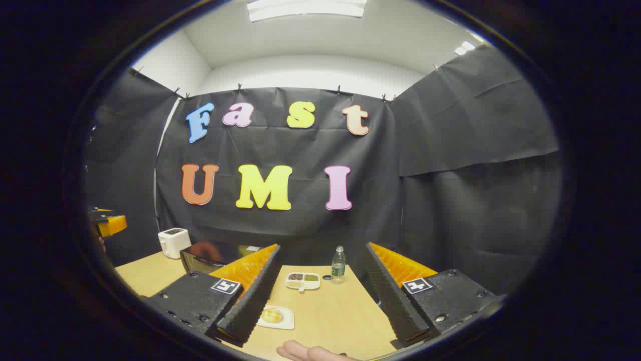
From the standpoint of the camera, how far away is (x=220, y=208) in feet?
2.88

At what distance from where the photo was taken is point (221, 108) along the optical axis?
0.94 m

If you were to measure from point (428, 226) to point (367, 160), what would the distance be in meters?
0.62

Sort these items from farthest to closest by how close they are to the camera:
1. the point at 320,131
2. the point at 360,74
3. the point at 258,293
1. the point at 360,74
2. the point at 320,131
3. the point at 258,293

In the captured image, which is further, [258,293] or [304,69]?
[304,69]

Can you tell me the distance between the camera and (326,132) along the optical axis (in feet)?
3.43

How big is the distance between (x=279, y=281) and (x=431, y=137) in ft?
3.86

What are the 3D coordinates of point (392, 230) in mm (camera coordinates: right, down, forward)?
(482, 365, 978)

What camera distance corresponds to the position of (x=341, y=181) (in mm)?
1006

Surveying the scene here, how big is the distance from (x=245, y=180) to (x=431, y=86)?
4.493 feet

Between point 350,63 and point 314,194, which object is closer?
point 314,194

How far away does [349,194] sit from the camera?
1.00 meters

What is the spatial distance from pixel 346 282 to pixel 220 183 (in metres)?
0.98

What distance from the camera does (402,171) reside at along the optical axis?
1.00 m

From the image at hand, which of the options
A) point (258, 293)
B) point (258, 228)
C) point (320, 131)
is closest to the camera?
point (258, 293)

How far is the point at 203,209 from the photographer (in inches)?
33.52

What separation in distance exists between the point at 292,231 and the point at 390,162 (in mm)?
843

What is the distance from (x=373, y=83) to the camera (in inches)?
48.89

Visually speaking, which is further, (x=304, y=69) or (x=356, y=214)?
(x=304, y=69)

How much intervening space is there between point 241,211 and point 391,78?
6.571 feet

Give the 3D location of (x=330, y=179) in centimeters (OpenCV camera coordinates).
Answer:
(5.4, -3.1, 100.1)

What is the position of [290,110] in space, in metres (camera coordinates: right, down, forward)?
(-0.227, -0.603, 1.037)

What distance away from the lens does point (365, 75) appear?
1268mm
